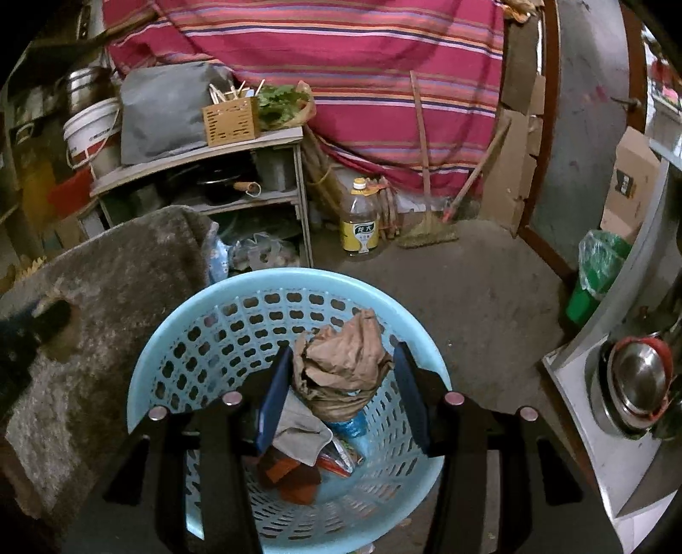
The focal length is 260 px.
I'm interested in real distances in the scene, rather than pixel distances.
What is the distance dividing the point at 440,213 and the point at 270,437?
1.38 m

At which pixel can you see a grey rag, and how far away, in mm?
(299, 426), 269 mm

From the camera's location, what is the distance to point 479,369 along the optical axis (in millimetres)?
707

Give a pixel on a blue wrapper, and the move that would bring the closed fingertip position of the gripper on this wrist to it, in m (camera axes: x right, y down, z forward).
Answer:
(352, 426), offset (0.012, 0.156, 0.176)

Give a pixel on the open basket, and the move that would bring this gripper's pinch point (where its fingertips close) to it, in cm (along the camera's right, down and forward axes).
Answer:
(213, 307), offset (-12.9, -0.9, 11.0)

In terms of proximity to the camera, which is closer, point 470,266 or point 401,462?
point 401,462

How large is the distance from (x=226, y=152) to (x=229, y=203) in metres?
0.20

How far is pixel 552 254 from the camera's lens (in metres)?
1.04

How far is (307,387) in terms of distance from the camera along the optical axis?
104 millimetres

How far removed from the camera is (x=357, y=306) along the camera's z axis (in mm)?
250

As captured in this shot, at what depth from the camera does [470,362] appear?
0.73 metres

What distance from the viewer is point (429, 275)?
103.3 centimetres

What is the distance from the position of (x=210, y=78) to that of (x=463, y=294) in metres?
1.18

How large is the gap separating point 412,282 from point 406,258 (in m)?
0.16

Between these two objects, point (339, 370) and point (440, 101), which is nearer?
point (339, 370)

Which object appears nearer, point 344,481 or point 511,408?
point 344,481

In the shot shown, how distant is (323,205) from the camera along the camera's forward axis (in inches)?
42.96

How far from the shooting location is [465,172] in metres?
1.20

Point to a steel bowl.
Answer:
(640, 379)

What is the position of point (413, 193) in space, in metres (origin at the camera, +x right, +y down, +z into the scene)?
(0.358, -0.433, 1.236)

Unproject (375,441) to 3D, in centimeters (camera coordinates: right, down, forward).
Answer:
(4.2, 20.5, 28.6)
